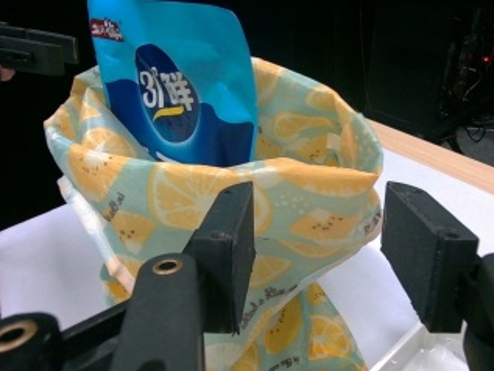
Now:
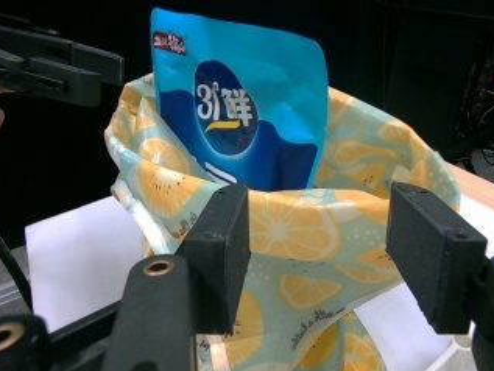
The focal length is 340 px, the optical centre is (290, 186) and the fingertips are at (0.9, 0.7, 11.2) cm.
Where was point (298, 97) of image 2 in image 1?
[230, 74]
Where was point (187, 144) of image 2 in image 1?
[137, 134]
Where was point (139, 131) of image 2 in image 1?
[83, 122]
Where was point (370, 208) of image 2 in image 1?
[291, 172]
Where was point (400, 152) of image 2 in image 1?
[334, 120]
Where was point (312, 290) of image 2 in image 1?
[260, 268]
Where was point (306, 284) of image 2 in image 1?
[255, 262]
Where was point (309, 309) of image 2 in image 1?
[258, 287]
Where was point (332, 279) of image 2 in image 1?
[279, 255]
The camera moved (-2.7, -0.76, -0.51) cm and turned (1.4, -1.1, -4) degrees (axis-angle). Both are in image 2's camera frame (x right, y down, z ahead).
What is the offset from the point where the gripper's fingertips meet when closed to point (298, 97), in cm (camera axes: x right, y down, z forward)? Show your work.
Same point in image 1: (230, 74)
Lens distortion: small
Corrected for the turn = (230, 74) rotated by (-1.4, 1.1, 4) degrees = (245, 80)
Parallax in x = 245 - 298 = -53 px
Pixels from centre = 245 - 290 = -45 px
Depth = (focal length × move right - pixels from centre × move ahead) / parallax = (340 × (-2.7) - (-45) × (-0.51)) / (-53) = (-918 - 22.95) / (-53) = -940.95 / (-53) = 17.8 cm
Right of the camera = (x - centre x) × depth / focal length = (298 - 290) × 17.8 / 340 = 0.4 cm
Down from the camera = (y - centre y) × depth / focal length = (97 - 186) × 17.8 / 340 = -4.7 cm
From the fingertips = (right, down, depth) - fingertips = (0.4, -4.7, 17.8) - (0.9, 0.7, 11.2) = (-0.5, -5.4, 6.6) cm
Between the fingers? no
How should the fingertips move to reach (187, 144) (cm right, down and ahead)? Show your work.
Same point in image 1: (137, 134)
Lens distortion: small
Corrected for the turn = (137, 134) rotated by (-1.4, 1.1, 4) degrees = (149, 133)
Parallax in x = 149 - 187 = -38 px
Pixels from centre = 149 - 290 = -141 px
Depth = (focal length × move right - pixels from centre × move ahead) / parallax = (340 × (-2.7) - (-141) × (-0.51)) / (-38) = (-918 - 71.91) / (-38) = -989.91 / (-38) = 26.1 cm
Right of the camera = (x - centre x) × depth / focal length = (187 - 290) × 26.1 / 340 = -7.9 cm
Down from the camera = (y - centre y) × depth / focal length = (144 - 186) × 26.1 / 340 = -3.2 cm
From the fingertips = (right, down, depth) - fingertips = (-7.9, -3.2, 26.1) - (0.9, 0.7, 11.2) = (-8.8, -3.9, 14.9) cm
Between the fingers? no
